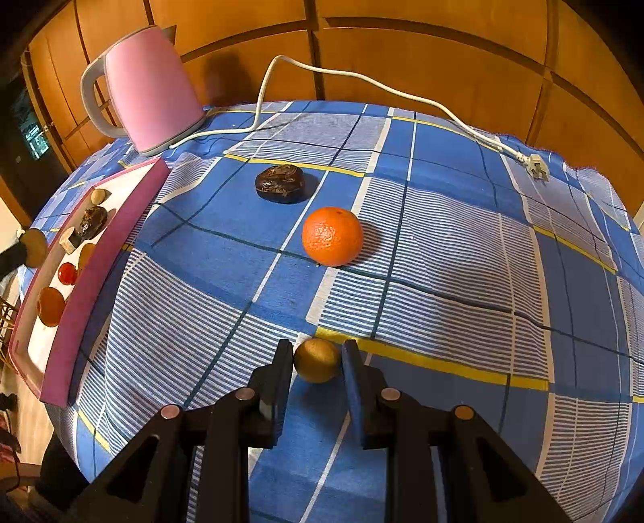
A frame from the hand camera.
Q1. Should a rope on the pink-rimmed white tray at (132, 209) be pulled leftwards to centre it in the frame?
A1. no

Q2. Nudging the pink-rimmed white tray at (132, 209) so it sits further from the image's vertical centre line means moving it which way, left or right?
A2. left

